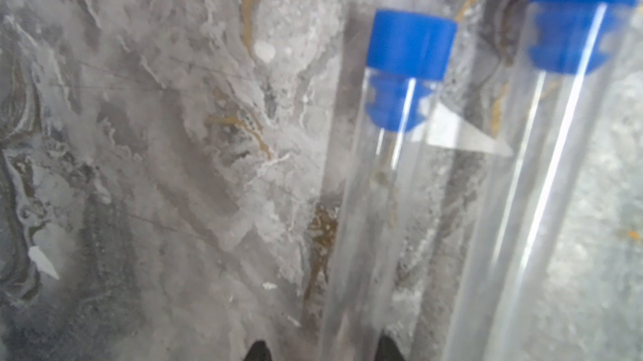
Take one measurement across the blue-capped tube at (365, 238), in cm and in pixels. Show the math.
Actual size: about 1.6 cm
Edge pixels: (336, 232), (402, 246)
Apparent size = sqrt((402 - 336)^2 + (246 - 232)^2) = 67 px
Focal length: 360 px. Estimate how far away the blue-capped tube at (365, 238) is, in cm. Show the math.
Depth = focal length * actual size / apparent size = 360 * 1.6 / 67 = 8.6 cm
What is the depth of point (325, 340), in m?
0.099
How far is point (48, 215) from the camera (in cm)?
11.1
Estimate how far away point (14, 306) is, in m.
0.125
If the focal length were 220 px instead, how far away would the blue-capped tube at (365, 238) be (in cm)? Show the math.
Depth = focal length * actual size / apparent size = 220 * 1.6 / 67 = 5.3 cm
